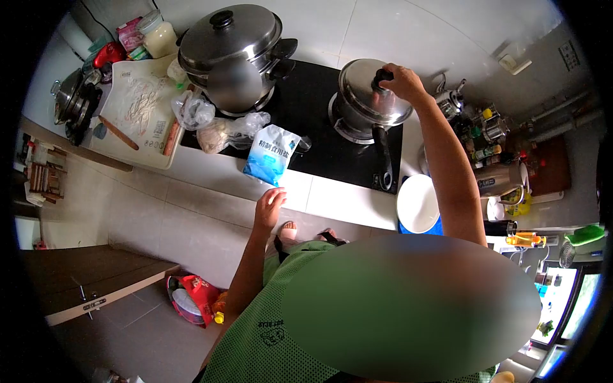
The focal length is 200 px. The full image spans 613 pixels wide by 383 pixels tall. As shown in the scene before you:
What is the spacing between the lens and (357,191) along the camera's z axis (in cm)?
57.9

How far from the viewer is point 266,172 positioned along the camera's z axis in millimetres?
518

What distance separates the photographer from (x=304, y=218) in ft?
4.293

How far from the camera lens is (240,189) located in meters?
0.550

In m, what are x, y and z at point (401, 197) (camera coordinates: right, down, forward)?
(0.255, 0.040, 0.529)

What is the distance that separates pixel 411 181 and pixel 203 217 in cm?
130.9

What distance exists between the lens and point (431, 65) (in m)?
0.566

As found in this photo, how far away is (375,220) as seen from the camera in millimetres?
570

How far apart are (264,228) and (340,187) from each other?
265mm

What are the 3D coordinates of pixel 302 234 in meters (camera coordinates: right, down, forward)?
(-0.070, 0.346, 1.301)

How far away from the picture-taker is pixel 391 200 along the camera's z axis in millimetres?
582

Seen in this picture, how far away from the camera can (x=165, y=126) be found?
536mm

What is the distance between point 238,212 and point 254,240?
0.929 meters

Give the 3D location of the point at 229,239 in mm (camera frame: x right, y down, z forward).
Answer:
(-588, 390, 1254)

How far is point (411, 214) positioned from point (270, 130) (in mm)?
486

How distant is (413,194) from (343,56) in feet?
1.862

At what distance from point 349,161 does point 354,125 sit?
0.844 ft

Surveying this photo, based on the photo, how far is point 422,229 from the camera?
566mm
